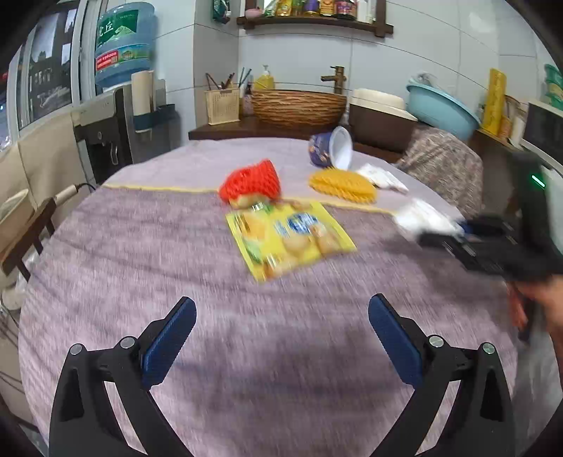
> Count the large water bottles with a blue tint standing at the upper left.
There is one large blue-tinted water bottle.
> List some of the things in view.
Table, patterned cloth, water bottle, basin, basket, shelf
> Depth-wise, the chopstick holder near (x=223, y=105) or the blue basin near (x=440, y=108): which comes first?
The blue basin is closer to the camera.
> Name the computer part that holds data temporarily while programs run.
RAM
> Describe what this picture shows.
A gripper's black fingers reach over a cloth-covered table with a few colorful cloth-like items on it, in a kitchen with white tiled walls, while another gripper appears at the right.
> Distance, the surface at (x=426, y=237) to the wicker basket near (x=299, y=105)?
My estimate is 63 cm.
